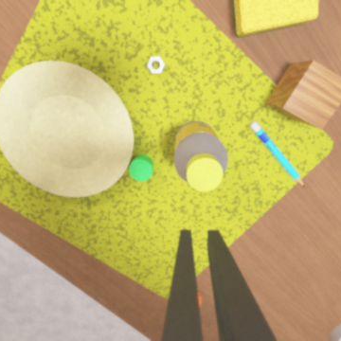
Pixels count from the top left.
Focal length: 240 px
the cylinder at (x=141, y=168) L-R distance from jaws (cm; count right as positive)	-5.4
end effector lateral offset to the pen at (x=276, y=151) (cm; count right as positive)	11.4
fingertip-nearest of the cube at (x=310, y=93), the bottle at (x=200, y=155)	bottle
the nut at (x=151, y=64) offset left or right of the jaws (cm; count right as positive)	-3.9
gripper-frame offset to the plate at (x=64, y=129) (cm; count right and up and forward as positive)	-15.0, 0.3, 20.7
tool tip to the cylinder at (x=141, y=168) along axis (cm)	19.0
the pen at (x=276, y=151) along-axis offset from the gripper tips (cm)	20.1
